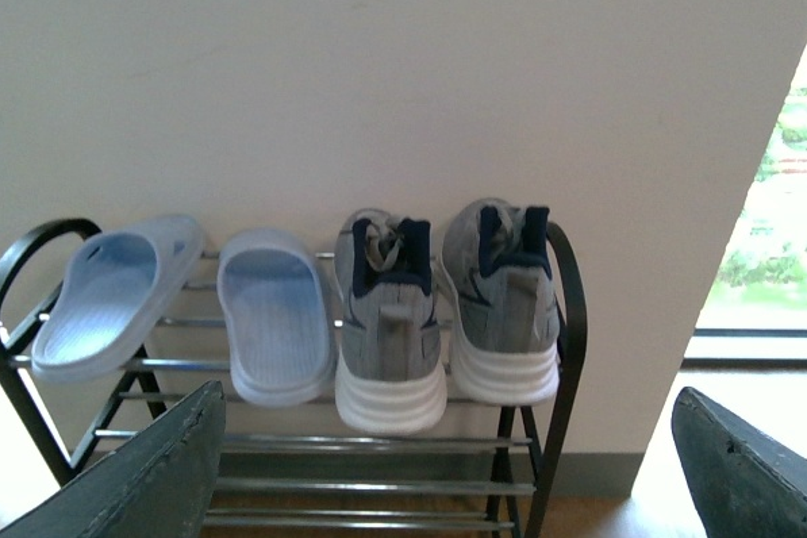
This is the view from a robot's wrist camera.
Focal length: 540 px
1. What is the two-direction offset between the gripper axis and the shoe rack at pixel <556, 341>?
right by 10.1cm; down by 16.6cm
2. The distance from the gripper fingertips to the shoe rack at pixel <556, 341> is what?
31.1cm
